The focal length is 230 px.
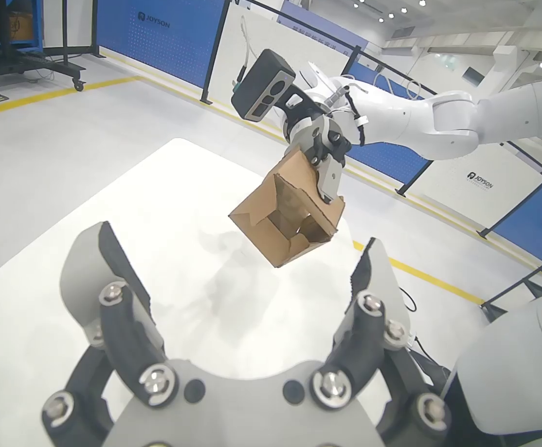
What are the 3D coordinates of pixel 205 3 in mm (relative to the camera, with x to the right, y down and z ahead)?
(-686, -2346, 2327)

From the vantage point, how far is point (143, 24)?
247.1 centimetres

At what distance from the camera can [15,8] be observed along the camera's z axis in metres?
1.553

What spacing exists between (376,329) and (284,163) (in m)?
0.180

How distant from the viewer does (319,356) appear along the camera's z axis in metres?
0.369

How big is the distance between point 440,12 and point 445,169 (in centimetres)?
378.1

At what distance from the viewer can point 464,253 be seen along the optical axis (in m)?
2.677

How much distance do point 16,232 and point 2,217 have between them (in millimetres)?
113

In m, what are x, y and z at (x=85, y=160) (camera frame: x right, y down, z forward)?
(-1.129, -0.391, 1.292)

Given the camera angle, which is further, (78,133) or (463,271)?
(463,271)

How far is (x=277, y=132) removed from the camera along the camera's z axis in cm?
303.6

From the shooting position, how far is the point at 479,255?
109.83 inches

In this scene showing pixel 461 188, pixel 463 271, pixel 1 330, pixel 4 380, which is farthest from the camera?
pixel 461 188

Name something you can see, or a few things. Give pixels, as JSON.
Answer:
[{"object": "carton", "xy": [283, 210]}]

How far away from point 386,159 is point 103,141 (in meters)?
3.141

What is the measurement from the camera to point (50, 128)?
1345mm

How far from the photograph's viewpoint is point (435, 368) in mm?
801
